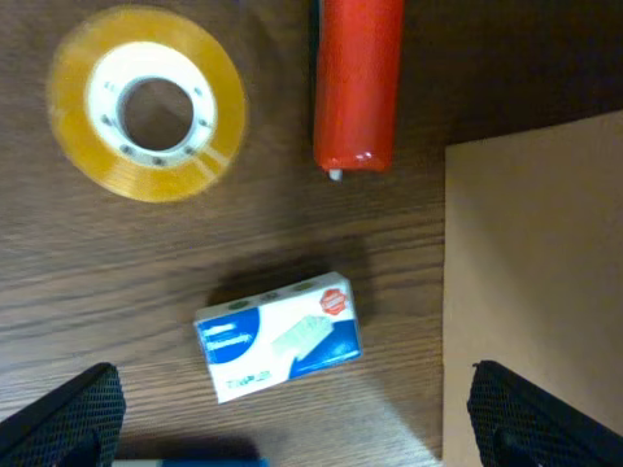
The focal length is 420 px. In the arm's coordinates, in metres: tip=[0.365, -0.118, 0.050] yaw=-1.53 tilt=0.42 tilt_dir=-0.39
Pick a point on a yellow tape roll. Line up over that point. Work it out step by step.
Yellow tape roll: pixel (138, 44)
Going straight down, the gripper lands at: (274, 326)
Offset right in the image ≈ -0.041 m
Offset up in the image ≈ 0.086 m
Image right, in the arm's axes = (cos(yaw), sin(yaw)) = (cos(-1.53), sin(-1.53)) = (0.041, -0.999)
Image up, in the arm's axes = (-sin(yaw), cos(yaw)) = (0.999, 0.041)
Move = offset right × image right + offset up × image up = -0.041 × (0.041, -0.999) + 0.086 × (0.999, 0.041) = (0.084, 0.044) m
New position = tip + move = (0.365, -0.118) + (0.084, 0.044) = (0.449, -0.074) m
Distance to move = √(0.084² + 0.044²) = 0.095 m
Lined up to begin with (within 0.02 m)? 0.095 ≥ 0.02, so no
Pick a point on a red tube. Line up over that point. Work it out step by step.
Red tube: pixel (357, 69)
Going straight down, the gripper lands at: (274, 326)
Offset right in the image ≈ 0.021 m
Offset up in the image ≈ 0.079 m
Image right, in the arm's axes = (cos(yaw), sin(yaw)) = (cos(-1.53), sin(-1.53)) = (0.041, -0.999)
Image up, in the arm's axes = (-sin(yaw), cos(yaw)) = (0.999, 0.041)
Move = offset right × image right + offset up × image up = 0.021 × (0.041, -0.999) + 0.079 × (0.999, 0.041) = (0.080, -0.018) m
New position = tip + move = (0.365, -0.118) + (0.080, -0.018) = (0.445, -0.136) m
Distance to move = √(0.080² + (-0.018)²) = 0.082 m
Lined up to begin with (within 0.02 m)? 0.082 ≥ 0.02, so no
